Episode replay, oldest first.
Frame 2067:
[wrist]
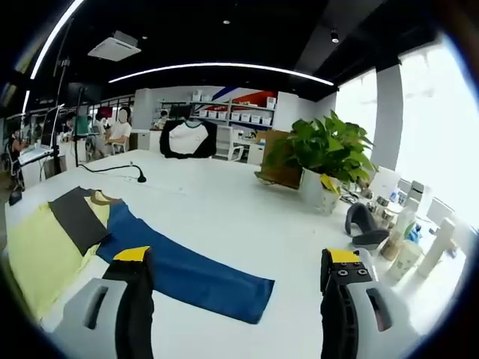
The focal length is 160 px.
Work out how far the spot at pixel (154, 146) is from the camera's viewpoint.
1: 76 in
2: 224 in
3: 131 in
3: 131 in

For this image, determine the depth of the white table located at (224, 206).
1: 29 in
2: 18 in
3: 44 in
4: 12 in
2: 18 in

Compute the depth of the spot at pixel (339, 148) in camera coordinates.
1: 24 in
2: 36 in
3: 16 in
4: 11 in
3: 16 in

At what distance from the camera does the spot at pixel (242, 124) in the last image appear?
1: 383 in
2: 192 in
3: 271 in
2: 192 in

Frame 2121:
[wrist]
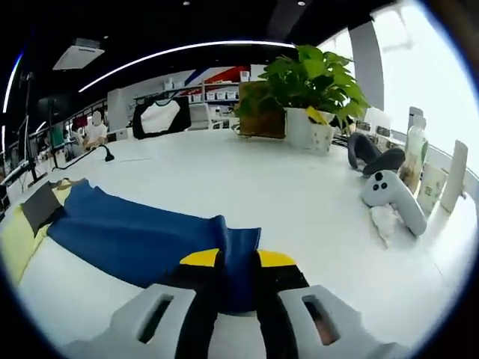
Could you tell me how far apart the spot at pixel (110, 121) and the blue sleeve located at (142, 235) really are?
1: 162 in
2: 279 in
2: 279 in

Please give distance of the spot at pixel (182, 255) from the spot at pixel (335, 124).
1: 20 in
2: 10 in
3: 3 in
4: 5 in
1: 20 in

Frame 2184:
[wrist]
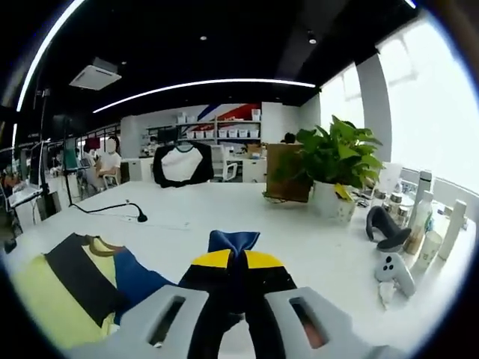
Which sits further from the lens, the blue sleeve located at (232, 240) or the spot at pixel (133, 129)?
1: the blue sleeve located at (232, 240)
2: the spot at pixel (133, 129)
2: the spot at pixel (133, 129)

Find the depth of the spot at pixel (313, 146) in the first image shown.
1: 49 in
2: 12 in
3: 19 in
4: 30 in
3: 19 in

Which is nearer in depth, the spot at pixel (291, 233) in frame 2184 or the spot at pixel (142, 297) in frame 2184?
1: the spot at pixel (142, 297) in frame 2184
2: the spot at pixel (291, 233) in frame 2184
1: the spot at pixel (142, 297) in frame 2184

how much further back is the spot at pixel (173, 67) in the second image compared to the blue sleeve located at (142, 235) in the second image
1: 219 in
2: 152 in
2: 152 in

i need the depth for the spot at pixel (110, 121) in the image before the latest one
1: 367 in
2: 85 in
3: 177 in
3: 177 in

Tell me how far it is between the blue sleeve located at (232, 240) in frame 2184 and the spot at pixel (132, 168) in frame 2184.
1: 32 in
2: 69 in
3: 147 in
3: 147 in

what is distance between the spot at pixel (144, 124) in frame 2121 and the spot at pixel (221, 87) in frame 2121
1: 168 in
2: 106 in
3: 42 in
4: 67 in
1: 168 in

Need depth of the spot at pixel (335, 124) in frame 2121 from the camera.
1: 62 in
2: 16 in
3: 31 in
2: 16 in

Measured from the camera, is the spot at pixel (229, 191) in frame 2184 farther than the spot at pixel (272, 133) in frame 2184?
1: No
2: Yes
1: No

